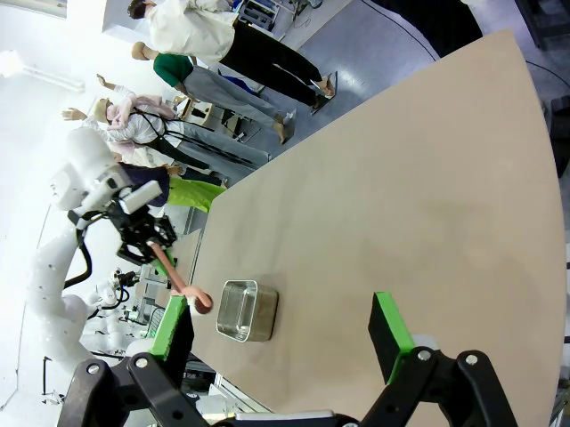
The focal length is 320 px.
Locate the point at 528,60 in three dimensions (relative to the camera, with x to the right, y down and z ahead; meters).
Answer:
(1.113, -0.732, 1.047)

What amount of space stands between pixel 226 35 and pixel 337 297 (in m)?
1.829

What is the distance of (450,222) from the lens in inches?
14.20

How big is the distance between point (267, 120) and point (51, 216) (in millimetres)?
2608

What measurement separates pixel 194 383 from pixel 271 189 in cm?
199.1

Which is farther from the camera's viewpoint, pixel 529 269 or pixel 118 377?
pixel 529 269

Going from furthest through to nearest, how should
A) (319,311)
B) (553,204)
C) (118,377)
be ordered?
1. (319,311)
2. (553,204)
3. (118,377)

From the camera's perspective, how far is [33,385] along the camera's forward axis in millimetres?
2521

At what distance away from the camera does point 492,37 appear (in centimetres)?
35.5

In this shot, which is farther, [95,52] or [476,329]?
[95,52]

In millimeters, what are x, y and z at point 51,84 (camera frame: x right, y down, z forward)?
(-2885, -1650, 2965)

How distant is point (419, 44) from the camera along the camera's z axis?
67.39 inches

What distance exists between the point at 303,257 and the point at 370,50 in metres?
2.140

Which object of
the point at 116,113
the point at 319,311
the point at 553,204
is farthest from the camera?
the point at 116,113

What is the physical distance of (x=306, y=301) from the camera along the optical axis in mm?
556

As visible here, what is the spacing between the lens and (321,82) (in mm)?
2343

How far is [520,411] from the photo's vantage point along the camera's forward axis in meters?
0.206

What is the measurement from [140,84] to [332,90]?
2.484 metres

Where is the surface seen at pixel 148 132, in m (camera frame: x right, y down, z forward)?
(-0.912, -0.577, 1.954)

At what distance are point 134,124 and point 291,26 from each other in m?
2.779

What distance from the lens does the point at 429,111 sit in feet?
1.445

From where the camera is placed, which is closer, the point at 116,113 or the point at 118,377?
the point at 118,377

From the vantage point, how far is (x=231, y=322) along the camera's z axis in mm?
739
